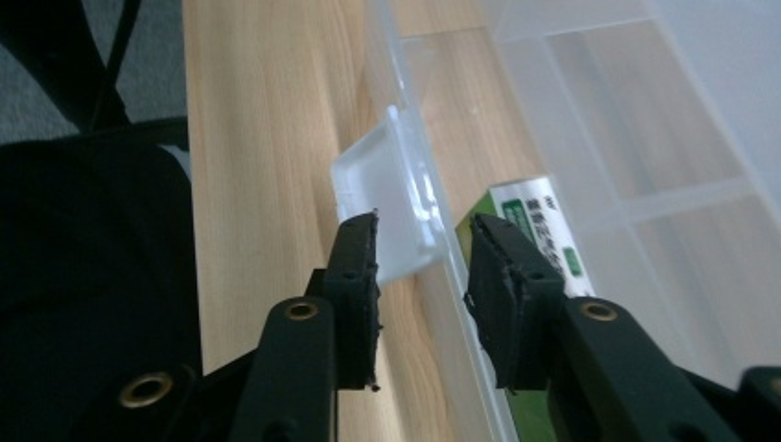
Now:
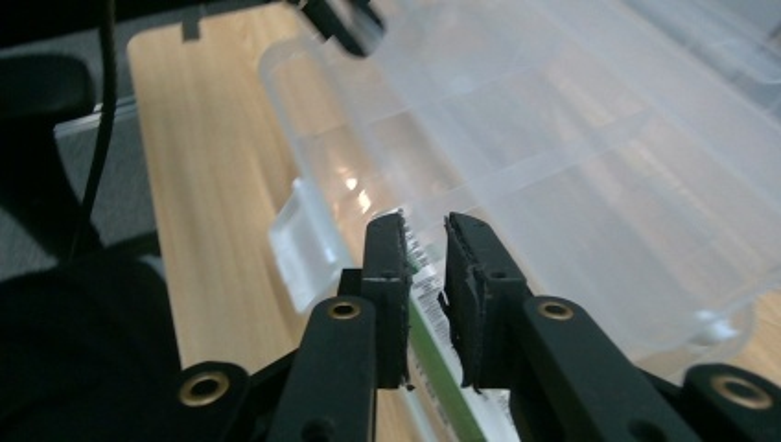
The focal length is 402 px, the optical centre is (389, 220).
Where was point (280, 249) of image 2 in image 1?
[343, 192]
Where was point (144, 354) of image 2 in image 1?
[157, 270]
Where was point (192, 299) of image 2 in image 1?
[220, 224]
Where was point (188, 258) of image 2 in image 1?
[221, 171]
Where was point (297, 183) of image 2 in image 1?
[392, 112]
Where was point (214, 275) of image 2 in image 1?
[250, 199]
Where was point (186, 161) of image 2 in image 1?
[233, 40]
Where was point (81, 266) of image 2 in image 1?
[96, 147]
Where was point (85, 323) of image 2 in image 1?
[94, 218]
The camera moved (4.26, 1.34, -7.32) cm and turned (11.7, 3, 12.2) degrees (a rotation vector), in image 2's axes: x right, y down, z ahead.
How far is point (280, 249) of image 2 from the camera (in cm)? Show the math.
Match in image 1: (343, 192)
Lens distortion: small
Corrected for the turn = (343, 192) rotated by (-11.7, -3, -12.2) degrees = (325, 287)
Shift in x = 325 − 280 = 45 px
Pixels from centre = 325 − 389 = -64 px
Depth = (focal length × move right − pixels from centre × move ahead) ÷ shift = (402 × 4.26 − (-64) × (-7.32)) ÷ 45 = (1712.52 − 468.48) ÷ 45 = 1244.04 ÷ 45 = 27.6 cm
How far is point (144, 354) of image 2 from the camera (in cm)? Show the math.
Match in image 1: (157, 270)
Lens distortion: small
Corrected for the turn = (157, 270) rotated by (-11.7, -3, -12.2) degrees = (139, 416)
Shift in y = 416 − 354 = 62 px
Pixels from centre = 416 − 220 = 196 px
Depth = (focal length × move down − pixels from centre × move ahead) ÷ shift = (402 × 1.34 − 196 × (-7.32)) ÷ 62 = (538.68 − (-1434.72)) ÷ 62 = 1973.4 ÷ 62 = 31.8 cm
